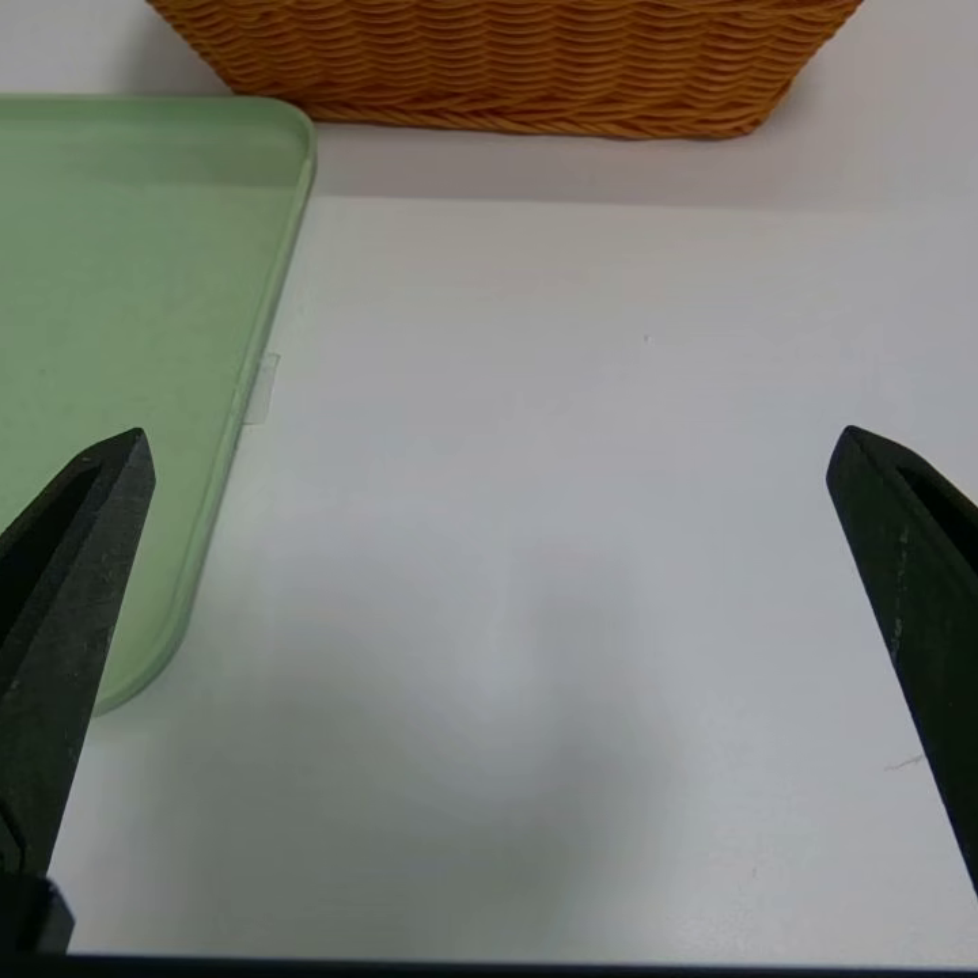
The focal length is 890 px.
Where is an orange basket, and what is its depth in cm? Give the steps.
Position in the image: (637, 69)
Opposite edges: (213, 69), (800, 69)
Size in pixels = 800 − 213 = 587 px
Real size ≈ 22.3 cm
Distance from the camera = focal length × real size / size in pixels = 890 × 22.3 / 587 = 33.8 cm
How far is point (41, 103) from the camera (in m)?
0.38
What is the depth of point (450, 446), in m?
0.28
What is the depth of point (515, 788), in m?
0.22
